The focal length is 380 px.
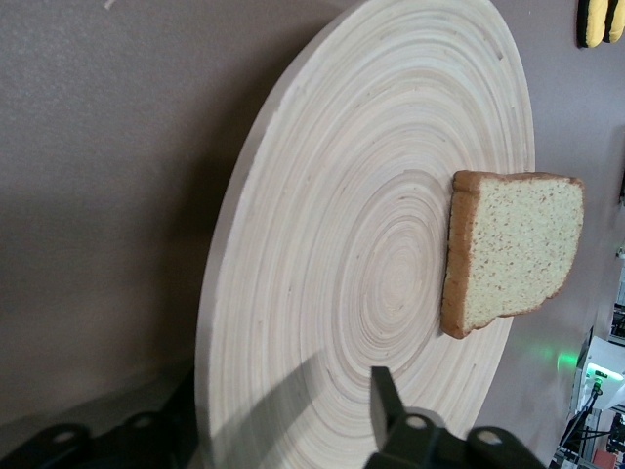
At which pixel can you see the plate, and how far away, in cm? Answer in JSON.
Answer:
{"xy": [332, 253], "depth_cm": 17.5}

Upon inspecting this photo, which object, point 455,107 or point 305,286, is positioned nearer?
point 305,286

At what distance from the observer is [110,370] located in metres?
0.13

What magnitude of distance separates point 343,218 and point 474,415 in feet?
0.73

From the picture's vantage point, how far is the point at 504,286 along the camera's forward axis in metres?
0.28

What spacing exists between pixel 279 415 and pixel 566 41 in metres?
0.53

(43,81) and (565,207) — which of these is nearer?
(43,81)

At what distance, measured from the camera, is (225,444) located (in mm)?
119

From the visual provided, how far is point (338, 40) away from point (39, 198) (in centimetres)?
10.3

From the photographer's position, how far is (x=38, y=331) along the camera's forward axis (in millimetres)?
110

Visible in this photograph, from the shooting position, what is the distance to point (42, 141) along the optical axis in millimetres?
103

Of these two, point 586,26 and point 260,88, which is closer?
point 260,88

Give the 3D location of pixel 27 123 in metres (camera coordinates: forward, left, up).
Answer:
(0.100, 0.077, 0.031)

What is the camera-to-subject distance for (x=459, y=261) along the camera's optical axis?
25.6 centimetres

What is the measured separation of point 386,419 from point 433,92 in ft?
0.53

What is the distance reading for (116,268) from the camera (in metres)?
0.12

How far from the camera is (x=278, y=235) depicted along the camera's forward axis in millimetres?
131

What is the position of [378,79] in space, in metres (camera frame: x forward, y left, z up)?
(0.158, -0.026, 0.067)
